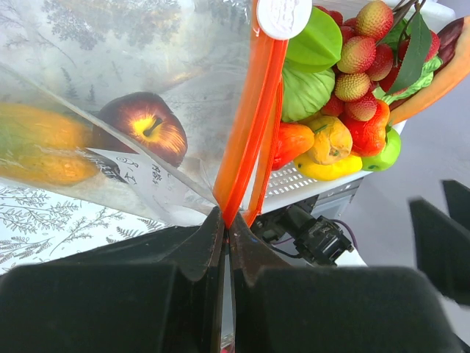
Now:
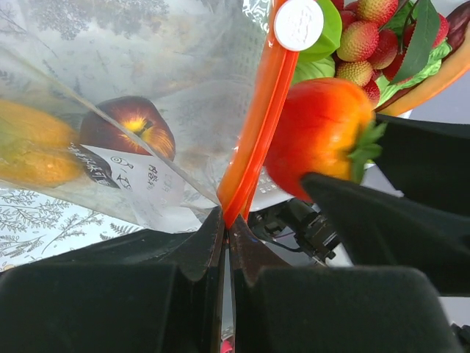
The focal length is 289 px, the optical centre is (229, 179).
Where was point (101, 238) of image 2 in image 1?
[107, 241]
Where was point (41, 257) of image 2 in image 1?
[49, 259]
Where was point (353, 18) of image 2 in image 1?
[352, 33]
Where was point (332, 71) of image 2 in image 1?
[332, 82]
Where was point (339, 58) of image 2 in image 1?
[339, 70]
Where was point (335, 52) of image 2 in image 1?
[336, 65]
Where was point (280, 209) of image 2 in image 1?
[280, 215]
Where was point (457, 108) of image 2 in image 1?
[449, 119]
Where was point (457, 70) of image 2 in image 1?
[448, 83]
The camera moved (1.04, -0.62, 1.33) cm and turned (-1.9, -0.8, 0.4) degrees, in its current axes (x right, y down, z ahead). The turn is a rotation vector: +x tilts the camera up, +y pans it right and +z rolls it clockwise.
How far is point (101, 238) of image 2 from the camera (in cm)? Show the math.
In image 1: (107, 241)
Lens distortion: small
Corrected for the turn = (107, 241) rotated by (1.9, 0.8, -0.4) degrees = (113, 232)
Disparity in x = 113 − 101 = 12 px
Pixels from centre = 113 − 229 = -116 px
Depth = (focal length × move right − pixels from centre × move ahead) ÷ disparity = (289 × 1.04 − (-116) × 1.33) ÷ 12 = (300.56 − (-154.28)) ÷ 12 = 454.84 ÷ 12 = 37.9 cm
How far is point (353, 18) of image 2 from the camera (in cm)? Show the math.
In image 1: (352, 33)
Lens distortion: small
Corrected for the turn = (352, 33) rotated by (1.9, 0.8, -0.4) degrees = (358, 19)
Disparity in x = 358 − 353 = 5 px, too small to triangulate
Depth by eye ≈ 29.0 cm
